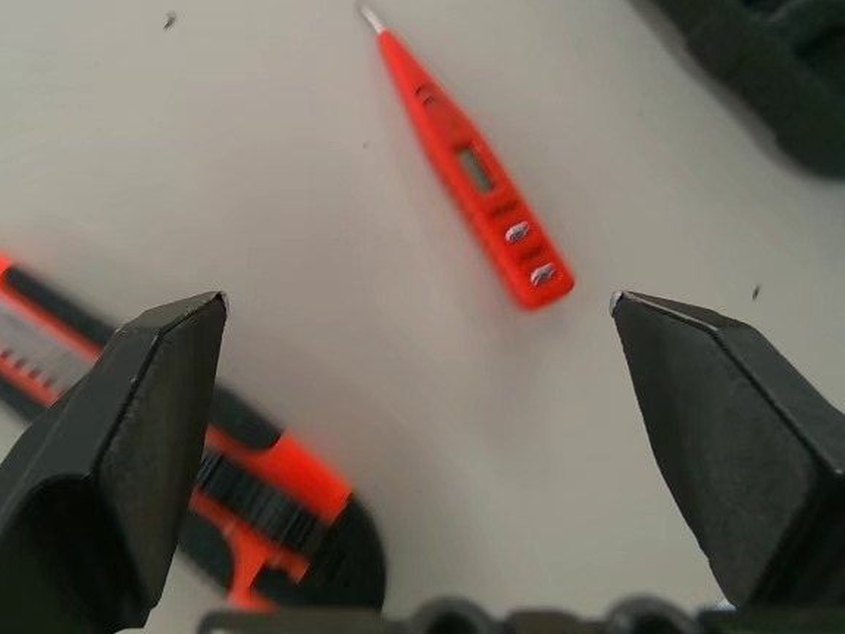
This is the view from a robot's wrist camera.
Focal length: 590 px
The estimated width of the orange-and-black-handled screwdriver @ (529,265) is 1.7cm.
